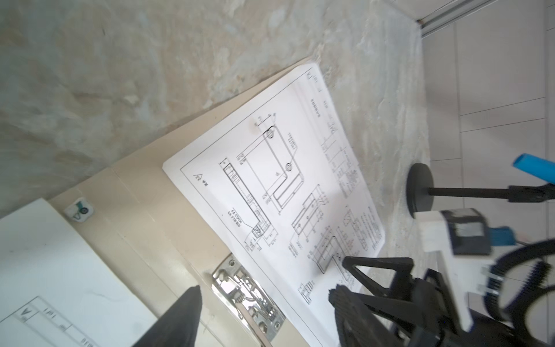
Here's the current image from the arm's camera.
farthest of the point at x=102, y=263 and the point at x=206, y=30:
The point at x=206, y=30.
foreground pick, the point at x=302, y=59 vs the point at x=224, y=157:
The point at x=224, y=157.
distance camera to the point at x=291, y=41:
217 mm.
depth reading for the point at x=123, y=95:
129 mm.
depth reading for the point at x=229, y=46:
173 mm.
